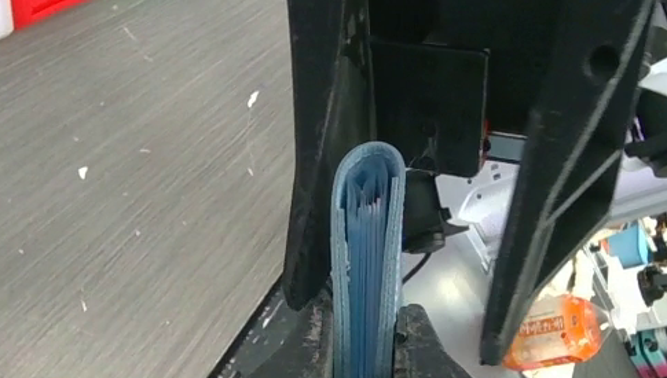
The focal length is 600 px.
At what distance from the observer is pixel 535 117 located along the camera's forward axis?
15.1cm

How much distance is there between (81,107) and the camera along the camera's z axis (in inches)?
19.58

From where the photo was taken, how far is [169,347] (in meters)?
0.483

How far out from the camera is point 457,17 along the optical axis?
180mm

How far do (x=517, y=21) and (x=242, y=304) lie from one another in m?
0.438

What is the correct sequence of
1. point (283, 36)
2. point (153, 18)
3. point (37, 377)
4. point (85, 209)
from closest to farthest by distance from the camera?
point (37, 377) < point (85, 209) < point (153, 18) < point (283, 36)

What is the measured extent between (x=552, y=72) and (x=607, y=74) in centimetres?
1.3

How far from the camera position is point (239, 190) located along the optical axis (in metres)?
0.607

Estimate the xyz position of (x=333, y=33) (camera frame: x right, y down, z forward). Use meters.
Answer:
(0.000, -0.044, 0.174)

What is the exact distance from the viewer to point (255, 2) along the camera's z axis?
2.400ft

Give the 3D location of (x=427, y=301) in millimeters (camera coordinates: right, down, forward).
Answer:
(131, 158, 816)

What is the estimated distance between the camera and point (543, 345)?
87.6 cm

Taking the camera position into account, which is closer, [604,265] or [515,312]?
[515,312]

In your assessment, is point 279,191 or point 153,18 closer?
point 153,18

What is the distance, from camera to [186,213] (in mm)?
543

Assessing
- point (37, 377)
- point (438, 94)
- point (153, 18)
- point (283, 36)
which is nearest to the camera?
point (438, 94)

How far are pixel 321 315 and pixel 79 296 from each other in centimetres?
36.8

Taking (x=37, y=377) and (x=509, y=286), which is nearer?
(x=509, y=286)

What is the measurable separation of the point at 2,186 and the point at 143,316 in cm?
13.9

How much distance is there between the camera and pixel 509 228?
0.491 ft

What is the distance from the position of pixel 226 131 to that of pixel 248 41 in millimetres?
134

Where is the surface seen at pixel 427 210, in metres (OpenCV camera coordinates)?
(0.100, 0.024, 0.631)

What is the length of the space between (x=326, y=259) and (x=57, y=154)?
1.184 feet
